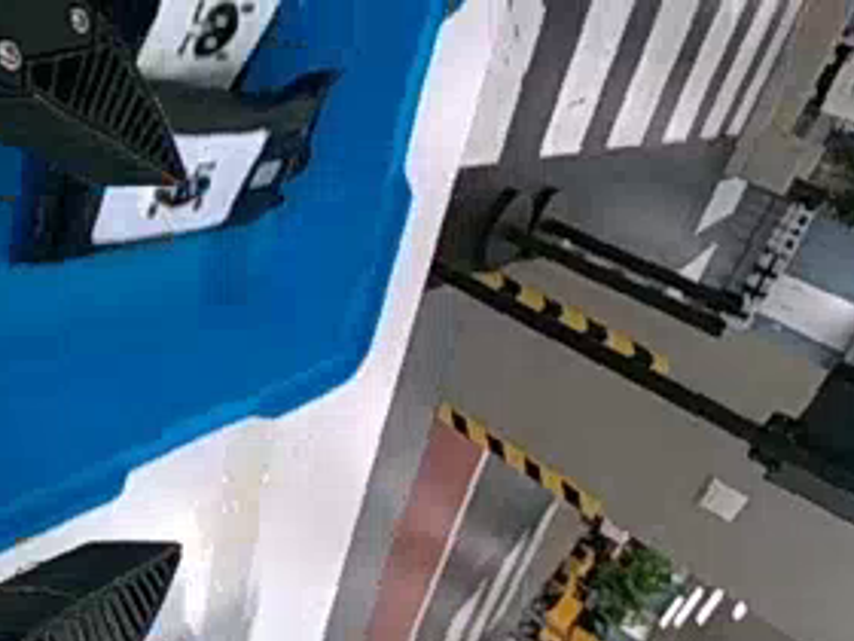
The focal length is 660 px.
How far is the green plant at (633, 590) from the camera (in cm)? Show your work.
Real span ≈ 83.0 cm
Opposite edges: (618, 560), (642, 609)
Apparent span = sqrt((642 - 618)^2 + (609 - 560)^2) = 55 px
Distance from the camera = focal length * real span / apparent span = 660 * 83.0 / 55 = 996.0 cm
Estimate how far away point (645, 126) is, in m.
3.383
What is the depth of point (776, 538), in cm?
226.7
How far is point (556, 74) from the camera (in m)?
2.304
